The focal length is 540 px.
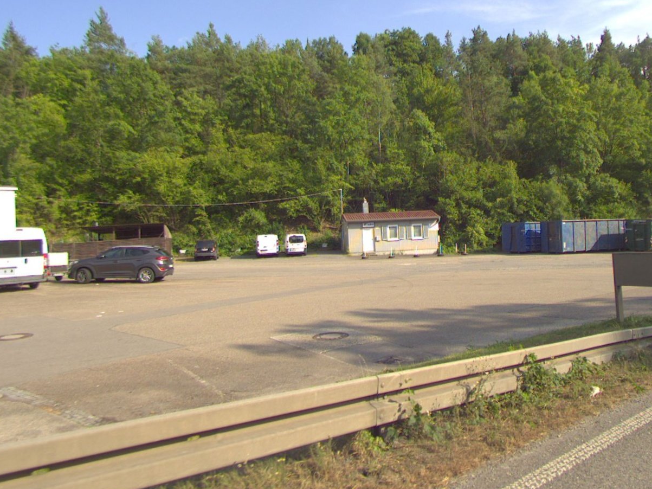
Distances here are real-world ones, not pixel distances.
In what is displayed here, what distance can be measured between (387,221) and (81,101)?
1311 inches

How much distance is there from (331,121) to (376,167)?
21.6 ft

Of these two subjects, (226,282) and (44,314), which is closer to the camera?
(44,314)

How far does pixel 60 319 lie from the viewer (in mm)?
14450

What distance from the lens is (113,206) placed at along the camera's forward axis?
56131 mm

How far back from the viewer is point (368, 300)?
16.1m

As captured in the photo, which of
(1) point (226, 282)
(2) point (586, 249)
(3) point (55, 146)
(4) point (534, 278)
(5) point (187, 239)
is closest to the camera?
(4) point (534, 278)

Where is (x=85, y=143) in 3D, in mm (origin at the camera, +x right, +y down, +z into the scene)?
(-23284, -9513, 54103)

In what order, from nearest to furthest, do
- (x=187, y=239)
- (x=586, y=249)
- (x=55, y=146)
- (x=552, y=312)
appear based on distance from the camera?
(x=552, y=312), (x=586, y=249), (x=187, y=239), (x=55, y=146)

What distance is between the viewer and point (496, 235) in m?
49.2

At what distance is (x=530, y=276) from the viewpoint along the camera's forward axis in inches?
834

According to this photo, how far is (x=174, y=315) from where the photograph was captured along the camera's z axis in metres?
14.5

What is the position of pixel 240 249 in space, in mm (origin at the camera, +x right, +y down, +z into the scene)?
(-8023, 447, 52144)

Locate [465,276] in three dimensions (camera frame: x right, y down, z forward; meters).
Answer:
(5.97, 1.31, 22.59)

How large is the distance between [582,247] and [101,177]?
4576 centimetres

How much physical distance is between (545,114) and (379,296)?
5107 centimetres

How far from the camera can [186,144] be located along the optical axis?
59.6 meters

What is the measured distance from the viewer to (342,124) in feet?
180

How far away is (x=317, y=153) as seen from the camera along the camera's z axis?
199ft

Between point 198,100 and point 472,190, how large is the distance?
106 ft

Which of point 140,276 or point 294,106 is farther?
point 294,106

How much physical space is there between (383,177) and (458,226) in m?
9.09

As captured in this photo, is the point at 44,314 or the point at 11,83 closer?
the point at 44,314
